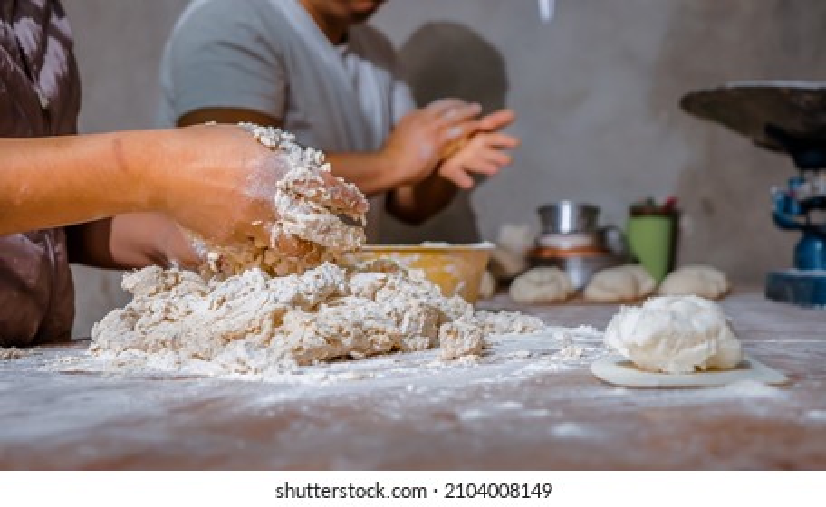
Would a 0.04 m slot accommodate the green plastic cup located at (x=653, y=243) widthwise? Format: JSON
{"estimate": false}
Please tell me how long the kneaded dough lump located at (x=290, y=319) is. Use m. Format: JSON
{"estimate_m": 0.357}
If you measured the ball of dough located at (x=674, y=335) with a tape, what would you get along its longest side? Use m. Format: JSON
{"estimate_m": 0.095}
